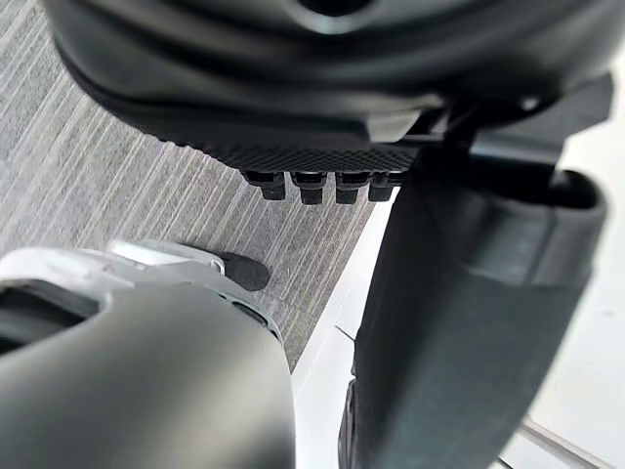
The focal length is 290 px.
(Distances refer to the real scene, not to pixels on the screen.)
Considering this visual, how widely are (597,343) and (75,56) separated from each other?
0.830 ft

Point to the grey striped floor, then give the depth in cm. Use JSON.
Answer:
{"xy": [118, 176], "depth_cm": 56.6}

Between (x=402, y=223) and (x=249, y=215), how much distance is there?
593 millimetres

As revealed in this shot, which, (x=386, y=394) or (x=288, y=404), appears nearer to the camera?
(x=386, y=394)

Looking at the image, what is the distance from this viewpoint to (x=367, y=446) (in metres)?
0.07

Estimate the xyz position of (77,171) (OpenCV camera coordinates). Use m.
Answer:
(-0.470, -0.144, 0.549)

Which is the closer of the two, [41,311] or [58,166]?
[41,311]

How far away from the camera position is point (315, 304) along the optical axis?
0.66 metres

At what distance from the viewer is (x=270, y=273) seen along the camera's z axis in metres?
0.64

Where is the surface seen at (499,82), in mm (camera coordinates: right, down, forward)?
(28, -27, 48)

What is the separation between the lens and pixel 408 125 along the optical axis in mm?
56

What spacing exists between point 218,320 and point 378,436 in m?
0.05

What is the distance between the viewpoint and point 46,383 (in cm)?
6.6

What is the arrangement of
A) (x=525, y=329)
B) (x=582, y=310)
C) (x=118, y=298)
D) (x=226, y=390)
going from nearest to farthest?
(x=525, y=329), (x=226, y=390), (x=118, y=298), (x=582, y=310)

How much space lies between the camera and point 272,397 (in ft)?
0.28

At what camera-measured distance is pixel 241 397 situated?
0.08 meters

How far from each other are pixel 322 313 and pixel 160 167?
0.45m

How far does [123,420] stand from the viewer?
6.9cm
